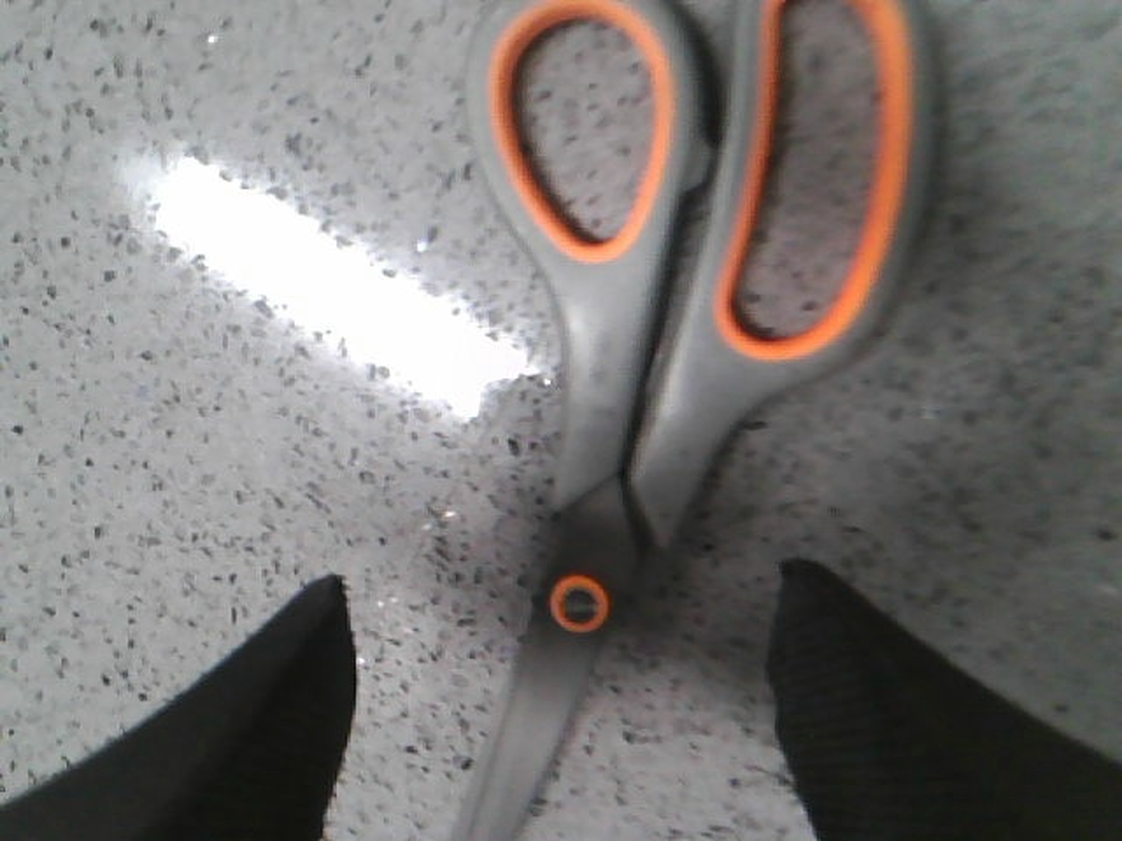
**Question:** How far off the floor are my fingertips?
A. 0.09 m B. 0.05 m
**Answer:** B

